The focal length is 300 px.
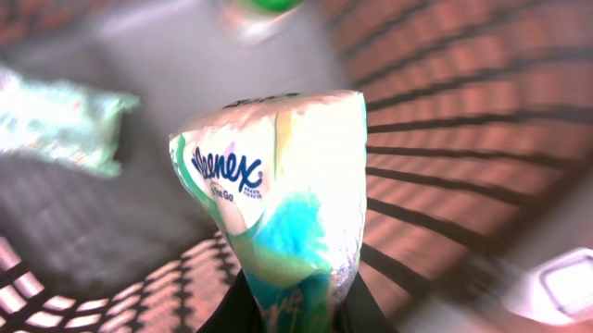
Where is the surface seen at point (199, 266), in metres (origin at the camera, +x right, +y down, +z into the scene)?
(-0.081, 0.083, 0.250)

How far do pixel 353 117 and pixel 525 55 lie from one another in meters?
0.19

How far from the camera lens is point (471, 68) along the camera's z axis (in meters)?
0.22

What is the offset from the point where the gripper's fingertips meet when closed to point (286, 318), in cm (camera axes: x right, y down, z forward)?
(-0.1, -0.2, -3.3)

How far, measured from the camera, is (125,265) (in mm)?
287

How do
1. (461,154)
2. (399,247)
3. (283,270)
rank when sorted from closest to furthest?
(283,270)
(399,247)
(461,154)

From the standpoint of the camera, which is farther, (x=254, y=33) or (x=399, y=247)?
(x=254, y=33)

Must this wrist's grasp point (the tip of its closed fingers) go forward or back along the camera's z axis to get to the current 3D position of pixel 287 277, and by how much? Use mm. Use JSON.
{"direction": "back", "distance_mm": 34}

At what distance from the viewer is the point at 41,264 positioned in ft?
0.85

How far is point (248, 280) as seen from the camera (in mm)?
66

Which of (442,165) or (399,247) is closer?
(399,247)

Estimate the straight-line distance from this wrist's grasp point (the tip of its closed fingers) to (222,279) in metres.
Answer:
0.13

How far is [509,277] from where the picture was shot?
0.11m

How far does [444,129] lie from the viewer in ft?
0.80

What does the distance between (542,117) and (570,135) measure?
23 mm

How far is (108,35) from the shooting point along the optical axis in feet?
0.91

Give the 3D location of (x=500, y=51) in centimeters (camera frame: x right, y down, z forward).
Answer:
(13.7, -7.8, 20.0)

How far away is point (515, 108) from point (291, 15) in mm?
239

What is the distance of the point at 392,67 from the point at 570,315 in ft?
1.49

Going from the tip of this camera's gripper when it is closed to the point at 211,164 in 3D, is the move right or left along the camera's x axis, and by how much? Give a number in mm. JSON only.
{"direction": "left", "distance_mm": 17}

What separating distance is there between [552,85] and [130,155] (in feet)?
1.10

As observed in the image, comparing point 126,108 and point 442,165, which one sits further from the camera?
point 126,108

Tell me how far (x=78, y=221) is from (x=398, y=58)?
1.086ft

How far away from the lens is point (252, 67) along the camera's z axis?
1.050 ft

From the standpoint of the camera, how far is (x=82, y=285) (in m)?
0.27

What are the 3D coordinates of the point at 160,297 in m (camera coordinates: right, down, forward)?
(-0.105, 0.100, 0.229)

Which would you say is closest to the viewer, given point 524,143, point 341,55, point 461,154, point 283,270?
point 283,270
